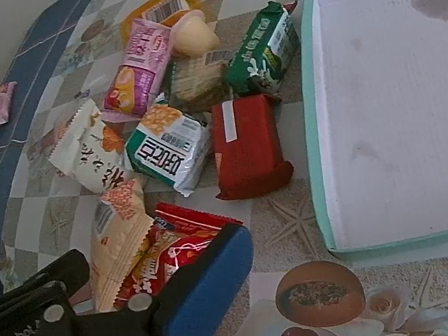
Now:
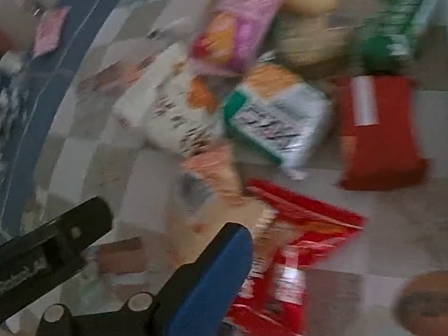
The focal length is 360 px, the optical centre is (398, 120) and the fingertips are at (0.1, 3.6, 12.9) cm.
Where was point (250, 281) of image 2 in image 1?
[149, 283]
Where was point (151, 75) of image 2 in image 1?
[73, 129]
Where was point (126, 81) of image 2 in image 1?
[57, 138]
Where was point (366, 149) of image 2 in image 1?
[230, 162]
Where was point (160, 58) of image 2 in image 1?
[79, 113]
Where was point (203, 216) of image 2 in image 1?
[106, 231]
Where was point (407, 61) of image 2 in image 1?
[264, 80]
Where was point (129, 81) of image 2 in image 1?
[59, 137]
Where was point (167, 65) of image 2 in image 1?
[85, 118]
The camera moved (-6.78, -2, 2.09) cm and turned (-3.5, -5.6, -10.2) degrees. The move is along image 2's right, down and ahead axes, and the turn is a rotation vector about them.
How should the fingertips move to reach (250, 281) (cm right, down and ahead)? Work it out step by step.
Same point in image 1: (149, 283)
Lens distortion: too large to triangulate
Depth: about 14.9 cm
Right of the camera: about -7.1 cm
Down from the camera: about 7.7 cm
From the fingertips = (right, down, depth) - fingertips = (-7.1, 7.7, 14.9) - (0.1, 3.6, 12.9) = (-7.2, 4.1, 2.0) cm
Between the fingers? no
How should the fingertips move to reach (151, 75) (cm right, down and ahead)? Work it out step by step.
Same point in image 1: (73, 129)
Lens distortion: too large to triangulate
Depth: about 20.3 cm
Right of the camera: about -17.0 cm
Down from the camera: about -3.1 cm
From the fingertips = (right, down, depth) - fingertips = (-17.0, -3.1, 20.3) - (0.1, 3.6, 12.9) = (-17.1, -6.7, 7.4) cm
Between the fingers? no
